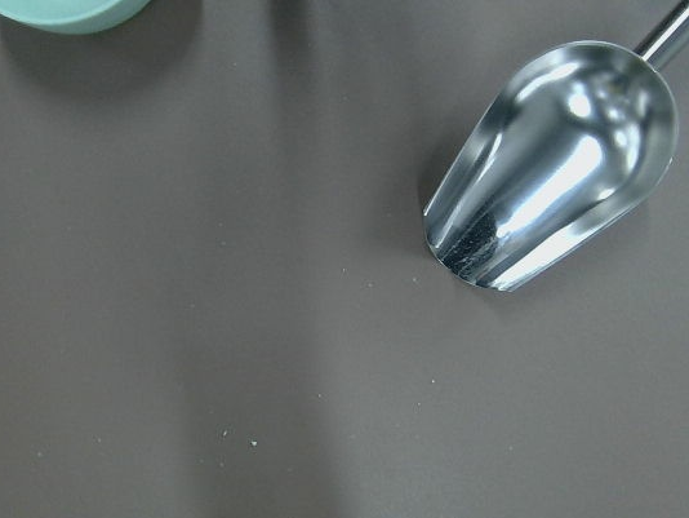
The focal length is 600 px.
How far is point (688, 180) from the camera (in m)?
0.361
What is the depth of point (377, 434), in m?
0.374
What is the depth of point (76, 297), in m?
0.389
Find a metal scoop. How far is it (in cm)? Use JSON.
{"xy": [574, 142], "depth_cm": 34.2}
